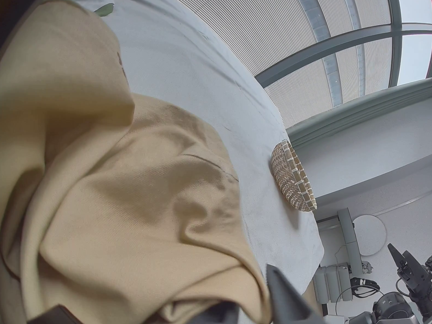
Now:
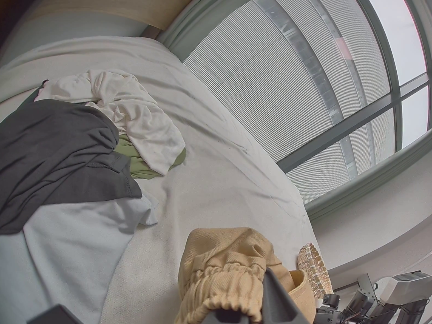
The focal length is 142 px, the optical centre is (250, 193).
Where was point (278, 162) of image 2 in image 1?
[254, 75]
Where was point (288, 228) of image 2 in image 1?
[259, 125]
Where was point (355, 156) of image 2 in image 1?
[342, 81]
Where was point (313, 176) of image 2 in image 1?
[294, 96]
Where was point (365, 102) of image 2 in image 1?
[358, 24]
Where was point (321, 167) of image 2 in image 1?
[304, 85]
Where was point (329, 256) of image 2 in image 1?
[309, 187]
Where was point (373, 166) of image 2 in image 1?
[361, 96]
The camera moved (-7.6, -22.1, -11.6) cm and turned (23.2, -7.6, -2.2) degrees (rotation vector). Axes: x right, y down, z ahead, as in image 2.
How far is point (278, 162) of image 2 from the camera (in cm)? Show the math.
Same point in image 1: (254, 75)
Lens distortion: too large to triangulate
Estimated depth: about 155.7 cm
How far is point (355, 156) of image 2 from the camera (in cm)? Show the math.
Same point in image 1: (342, 81)
Lens distortion: too large to triangulate
Estimated depth: about 141.9 cm
